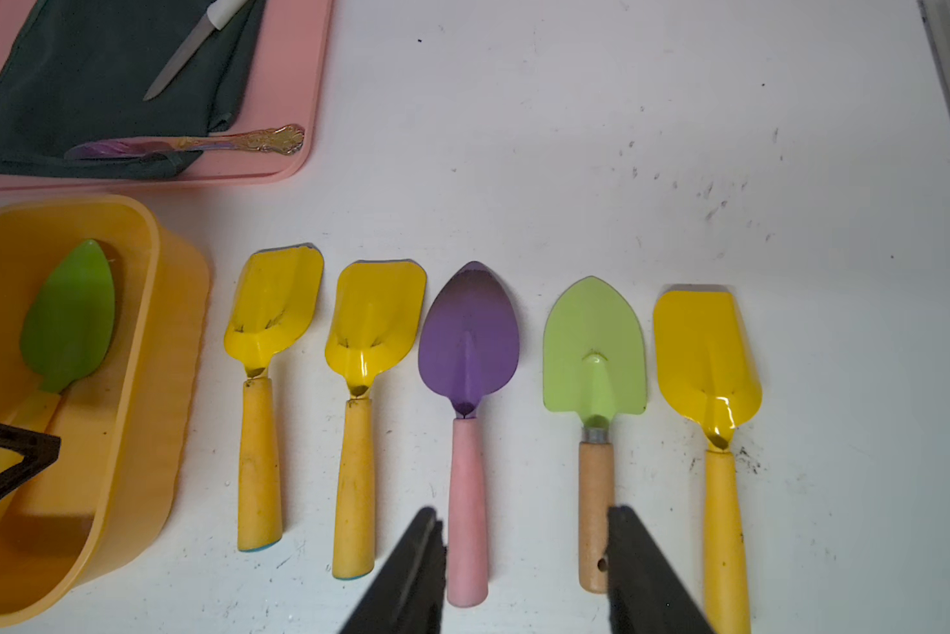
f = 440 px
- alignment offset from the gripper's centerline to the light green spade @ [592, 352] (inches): right by 2.0 and down by 3.7
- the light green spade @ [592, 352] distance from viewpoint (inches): 12.2
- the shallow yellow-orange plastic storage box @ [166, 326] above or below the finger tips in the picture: above
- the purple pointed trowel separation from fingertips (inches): 8.6
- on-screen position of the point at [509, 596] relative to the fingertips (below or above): below
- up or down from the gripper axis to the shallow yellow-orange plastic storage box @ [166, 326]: down
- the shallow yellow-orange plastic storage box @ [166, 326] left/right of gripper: left
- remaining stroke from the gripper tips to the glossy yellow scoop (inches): 8.7
